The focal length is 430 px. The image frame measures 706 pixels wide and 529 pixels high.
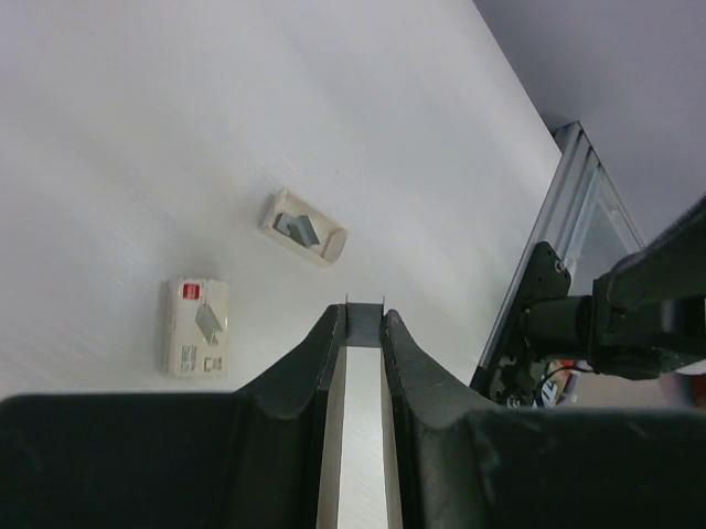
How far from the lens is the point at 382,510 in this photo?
31.5 centimetres

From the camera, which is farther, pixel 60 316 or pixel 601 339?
pixel 601 339

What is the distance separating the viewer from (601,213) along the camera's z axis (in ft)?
1.971

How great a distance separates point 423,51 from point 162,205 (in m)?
0.288

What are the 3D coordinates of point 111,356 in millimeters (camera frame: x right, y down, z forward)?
(-126, 47, 219)

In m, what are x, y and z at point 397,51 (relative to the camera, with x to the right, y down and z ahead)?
(0.035, -0.190, 0.380)

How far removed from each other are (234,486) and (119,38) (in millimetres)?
278

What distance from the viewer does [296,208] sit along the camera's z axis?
29.3 centimetres

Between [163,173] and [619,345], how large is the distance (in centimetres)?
35.3

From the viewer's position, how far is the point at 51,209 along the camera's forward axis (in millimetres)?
209

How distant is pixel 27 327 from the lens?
19.9 centimetres

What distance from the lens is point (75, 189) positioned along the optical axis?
21.7cm

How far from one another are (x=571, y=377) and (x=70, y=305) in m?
0.495

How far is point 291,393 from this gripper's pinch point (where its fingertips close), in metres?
0.074

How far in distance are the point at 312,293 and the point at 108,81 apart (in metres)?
0.172

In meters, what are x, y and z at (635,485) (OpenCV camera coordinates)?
(0.019, 0.015, 0.029)

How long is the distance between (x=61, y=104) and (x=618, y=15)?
545mm

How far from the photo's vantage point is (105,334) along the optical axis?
0.218 m

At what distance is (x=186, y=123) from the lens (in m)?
0.256

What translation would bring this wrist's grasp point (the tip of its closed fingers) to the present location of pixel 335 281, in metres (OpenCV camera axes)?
(-0.017, -0.007, 0.162)

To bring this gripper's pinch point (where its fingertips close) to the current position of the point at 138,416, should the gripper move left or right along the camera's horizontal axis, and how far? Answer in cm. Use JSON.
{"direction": "left", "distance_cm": 1.8}

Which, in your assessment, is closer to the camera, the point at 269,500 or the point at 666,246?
the point at 269,500

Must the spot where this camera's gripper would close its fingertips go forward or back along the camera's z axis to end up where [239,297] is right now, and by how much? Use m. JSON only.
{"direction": "forward", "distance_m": 0.116}

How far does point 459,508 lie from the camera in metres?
0.040

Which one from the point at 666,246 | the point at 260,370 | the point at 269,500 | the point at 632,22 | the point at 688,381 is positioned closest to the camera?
the point at 269,500

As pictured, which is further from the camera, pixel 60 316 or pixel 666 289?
pixel 60 316

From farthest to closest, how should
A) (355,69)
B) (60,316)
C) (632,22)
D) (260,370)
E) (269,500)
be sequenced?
(632,22) > (355,69) > (260,370) > (60,316) > (269,500)
